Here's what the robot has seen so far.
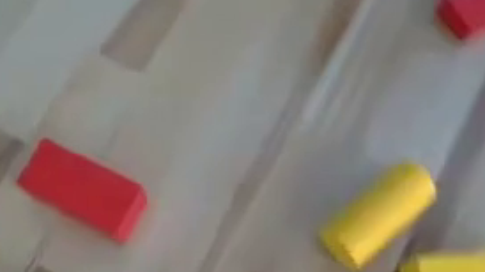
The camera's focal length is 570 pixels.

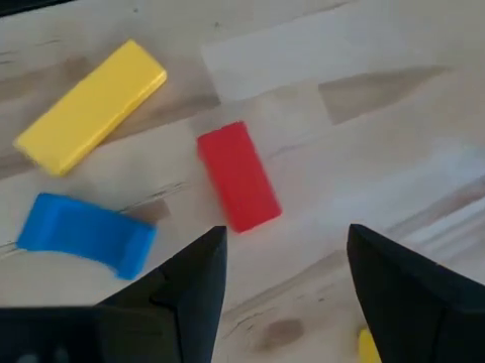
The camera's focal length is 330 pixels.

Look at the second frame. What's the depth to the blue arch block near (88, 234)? ~18.5 centimeters.
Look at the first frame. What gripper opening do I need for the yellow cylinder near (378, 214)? ~3.0 centimeters.
